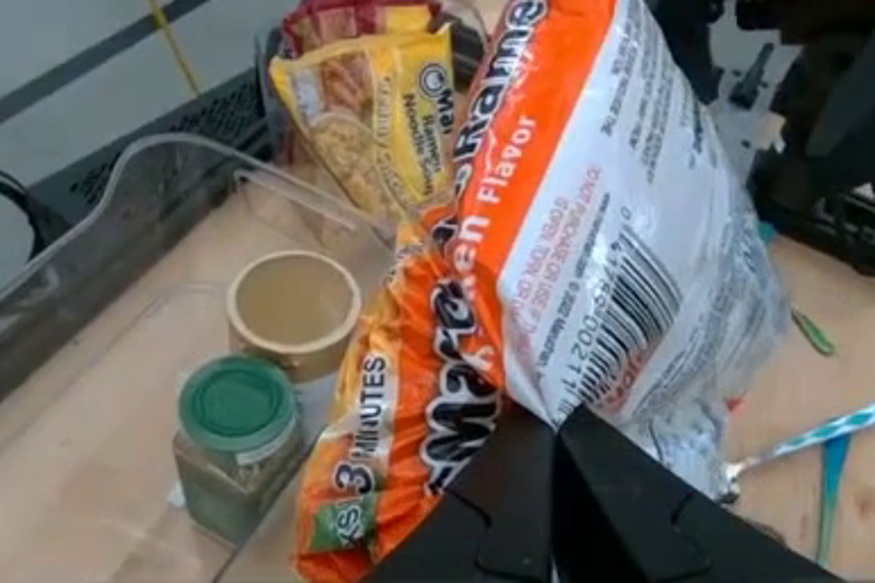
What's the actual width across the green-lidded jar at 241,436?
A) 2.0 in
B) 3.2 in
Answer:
A)
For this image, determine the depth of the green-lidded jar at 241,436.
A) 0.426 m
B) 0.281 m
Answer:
B)
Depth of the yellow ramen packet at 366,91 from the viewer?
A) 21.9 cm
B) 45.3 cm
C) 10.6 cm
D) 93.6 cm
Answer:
B)
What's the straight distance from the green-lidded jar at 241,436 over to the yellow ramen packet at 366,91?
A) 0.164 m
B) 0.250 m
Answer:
B)
